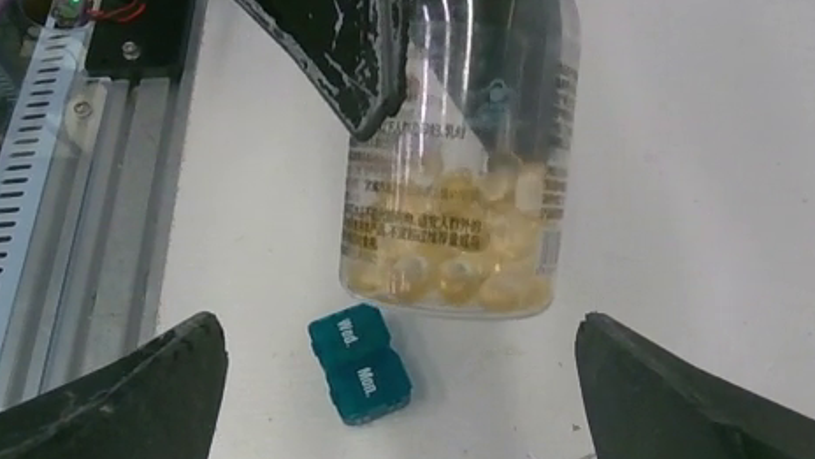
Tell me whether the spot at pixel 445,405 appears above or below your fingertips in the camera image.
below
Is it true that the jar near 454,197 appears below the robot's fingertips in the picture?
no
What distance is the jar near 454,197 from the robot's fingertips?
0.032 m
